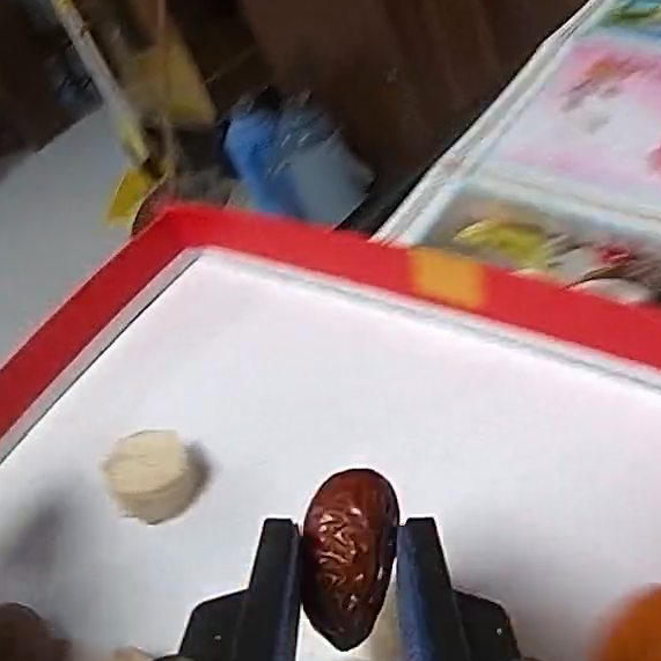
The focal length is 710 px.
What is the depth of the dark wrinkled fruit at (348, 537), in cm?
12.7
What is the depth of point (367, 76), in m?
1.422
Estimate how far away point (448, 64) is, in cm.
134.2
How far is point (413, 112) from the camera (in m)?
1.424
